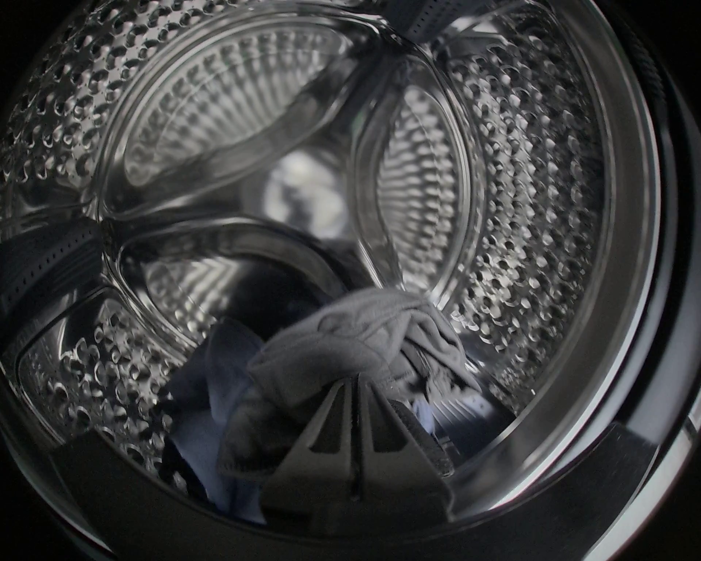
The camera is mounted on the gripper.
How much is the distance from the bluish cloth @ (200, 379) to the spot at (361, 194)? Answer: It's about 22.0 centimetres.
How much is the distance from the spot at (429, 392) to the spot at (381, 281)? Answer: It's about 13.8 centimetres.
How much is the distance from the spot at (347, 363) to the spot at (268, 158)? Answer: It's about 18.2 centimetres.
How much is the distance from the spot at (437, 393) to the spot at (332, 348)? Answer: It's about 8.6 centimetres.
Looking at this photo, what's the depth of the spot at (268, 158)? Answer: 14.9 centimetres from the camera.
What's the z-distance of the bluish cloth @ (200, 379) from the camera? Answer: Depth: 11.7 centimetres.
